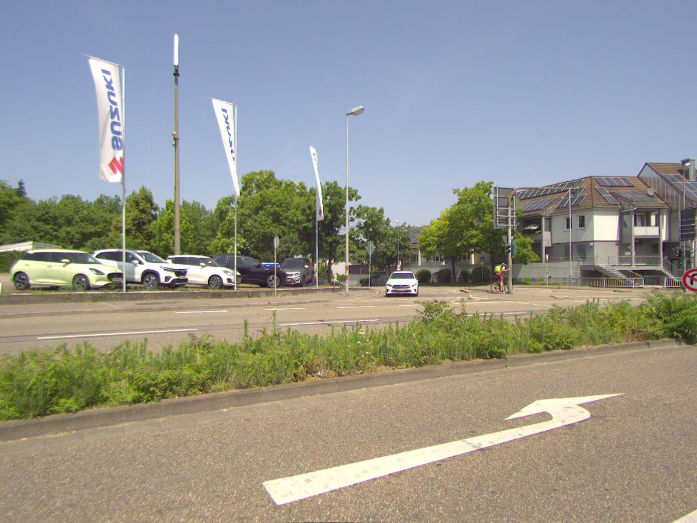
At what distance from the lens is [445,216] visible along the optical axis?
53.0 meters

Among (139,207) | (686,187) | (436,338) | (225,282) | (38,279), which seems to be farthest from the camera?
(139,207)

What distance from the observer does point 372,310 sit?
542 inches

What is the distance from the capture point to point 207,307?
1323 centimetres

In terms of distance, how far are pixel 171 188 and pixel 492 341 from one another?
2211cm

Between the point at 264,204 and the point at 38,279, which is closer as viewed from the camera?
the point at 38,279

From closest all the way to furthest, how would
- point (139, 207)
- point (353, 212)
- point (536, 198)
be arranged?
point (353, 212), point (536, 198), point (139, 207)

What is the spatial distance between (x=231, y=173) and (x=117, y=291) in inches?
246

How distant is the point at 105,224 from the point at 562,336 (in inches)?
2751

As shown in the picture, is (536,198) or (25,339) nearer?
(25,339)

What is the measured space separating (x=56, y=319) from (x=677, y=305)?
1442cm

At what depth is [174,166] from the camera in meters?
24.3

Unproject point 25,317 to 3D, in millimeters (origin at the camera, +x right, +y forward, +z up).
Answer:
(-7852, 10052, -1310)

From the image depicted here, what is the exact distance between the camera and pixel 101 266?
15096 millimetres

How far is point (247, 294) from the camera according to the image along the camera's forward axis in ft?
59.8

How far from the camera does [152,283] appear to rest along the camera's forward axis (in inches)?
646

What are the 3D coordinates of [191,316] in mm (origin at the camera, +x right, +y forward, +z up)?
(-4104, 11029, -1373)

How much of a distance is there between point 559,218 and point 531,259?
5189mm

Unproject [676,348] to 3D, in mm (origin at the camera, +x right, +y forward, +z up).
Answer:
(6197, 8408, -1574)

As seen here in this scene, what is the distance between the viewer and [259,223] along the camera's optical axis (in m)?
40.1

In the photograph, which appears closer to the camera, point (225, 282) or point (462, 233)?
point (225, 282)

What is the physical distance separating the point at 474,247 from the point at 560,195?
10908 mm

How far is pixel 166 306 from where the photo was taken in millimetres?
13242
